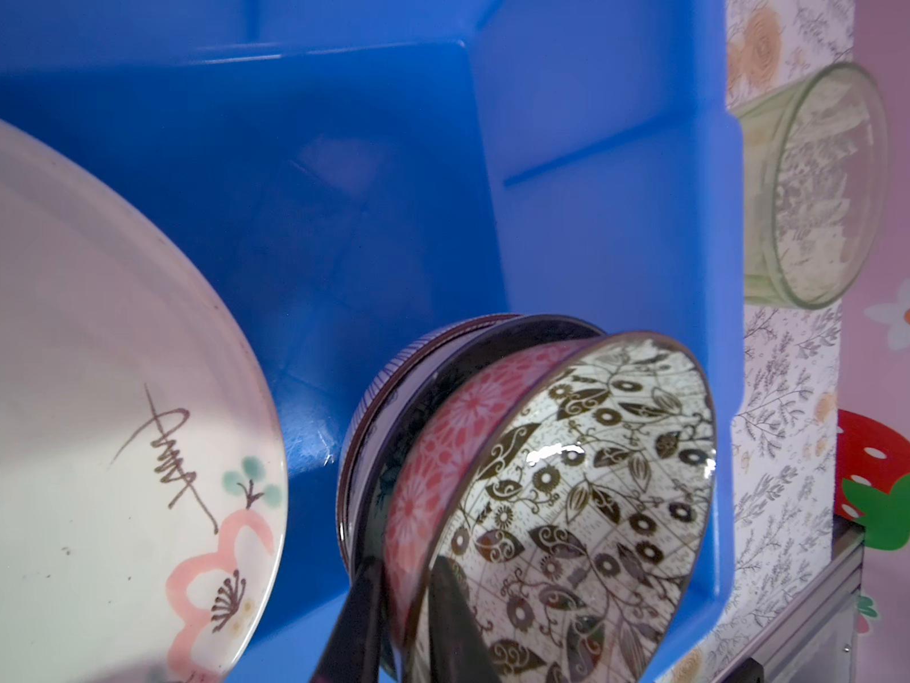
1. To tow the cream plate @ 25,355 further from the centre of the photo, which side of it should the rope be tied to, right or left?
Left
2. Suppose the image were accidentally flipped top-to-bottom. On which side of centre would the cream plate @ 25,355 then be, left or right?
Left
